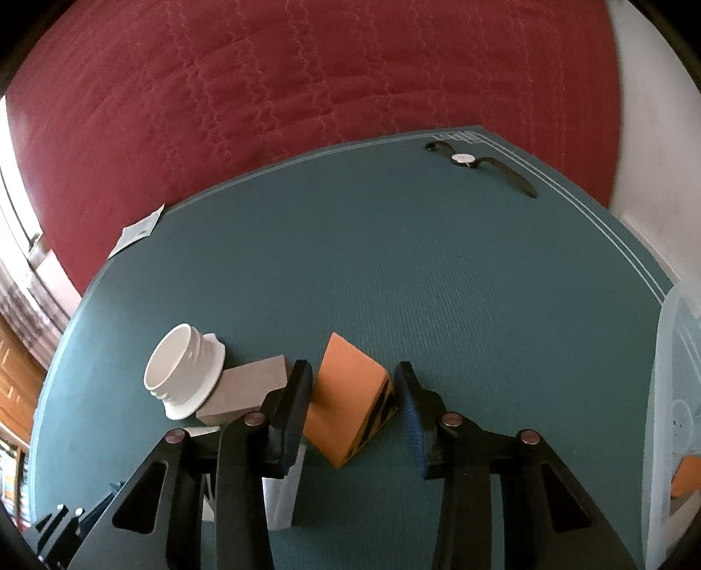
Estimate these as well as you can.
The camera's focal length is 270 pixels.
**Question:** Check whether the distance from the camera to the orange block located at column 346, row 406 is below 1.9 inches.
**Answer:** nope

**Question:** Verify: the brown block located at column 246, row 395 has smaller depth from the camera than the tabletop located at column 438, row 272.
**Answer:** yep

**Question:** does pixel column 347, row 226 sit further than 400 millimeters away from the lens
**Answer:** nope

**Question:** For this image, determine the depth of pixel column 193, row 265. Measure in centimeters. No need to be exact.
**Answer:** It's roughly 25 centimeters from the lens.

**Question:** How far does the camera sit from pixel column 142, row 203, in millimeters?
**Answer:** About 423 millimeters.

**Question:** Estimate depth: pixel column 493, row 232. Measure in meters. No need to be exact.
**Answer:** Its depth is about 0.19 meters.

